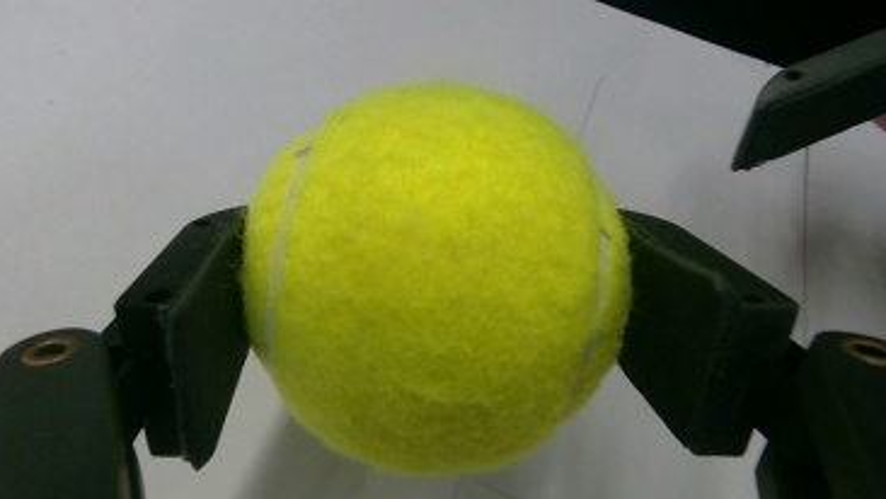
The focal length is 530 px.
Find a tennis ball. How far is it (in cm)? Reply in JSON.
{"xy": [436, 284], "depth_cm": 5.8}
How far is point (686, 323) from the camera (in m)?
0.08
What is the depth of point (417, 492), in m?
0.13
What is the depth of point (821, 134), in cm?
13.0
